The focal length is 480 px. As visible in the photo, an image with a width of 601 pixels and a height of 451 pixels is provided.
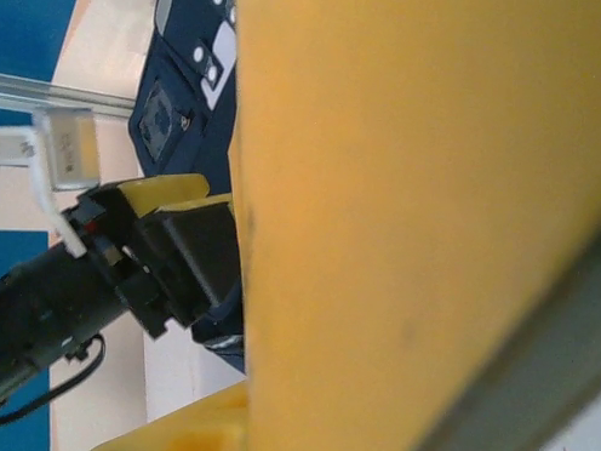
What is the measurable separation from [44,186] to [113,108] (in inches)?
27.54

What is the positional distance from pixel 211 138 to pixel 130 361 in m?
0.520

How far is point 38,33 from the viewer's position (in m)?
0.680

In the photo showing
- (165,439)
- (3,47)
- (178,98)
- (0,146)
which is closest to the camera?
(165,439)

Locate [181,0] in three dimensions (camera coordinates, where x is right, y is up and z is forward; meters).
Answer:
(-0.120, 0.227, 0.480)

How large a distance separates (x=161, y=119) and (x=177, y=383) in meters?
0.345

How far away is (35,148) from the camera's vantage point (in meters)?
0.236

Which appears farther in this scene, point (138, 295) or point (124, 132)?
point (124, 132)

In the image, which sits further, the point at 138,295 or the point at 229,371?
the point at 229,371

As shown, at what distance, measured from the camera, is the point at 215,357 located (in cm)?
53.6

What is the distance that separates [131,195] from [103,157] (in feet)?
1.956

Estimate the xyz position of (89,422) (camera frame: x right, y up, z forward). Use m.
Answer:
(-0.337, -0.314, 0.752)

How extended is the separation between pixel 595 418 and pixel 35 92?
888 mm

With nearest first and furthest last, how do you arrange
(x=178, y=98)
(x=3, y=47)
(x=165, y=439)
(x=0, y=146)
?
(x=165, y=439)
(x=0, y=146)
(x=178, y=98)
(x=3, y=47)

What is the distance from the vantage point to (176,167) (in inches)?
19.83

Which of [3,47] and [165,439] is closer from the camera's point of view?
[165,439]

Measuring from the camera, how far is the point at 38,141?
9.24 inches

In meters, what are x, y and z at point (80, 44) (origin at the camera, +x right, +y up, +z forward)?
(-0.330, 0.272, 0.713)

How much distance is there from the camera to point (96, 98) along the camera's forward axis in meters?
0.858

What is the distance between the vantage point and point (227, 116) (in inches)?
16.50

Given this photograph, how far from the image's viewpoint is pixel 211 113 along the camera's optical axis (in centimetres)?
44.6

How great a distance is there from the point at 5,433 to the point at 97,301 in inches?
23.53

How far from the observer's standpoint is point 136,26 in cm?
68.3
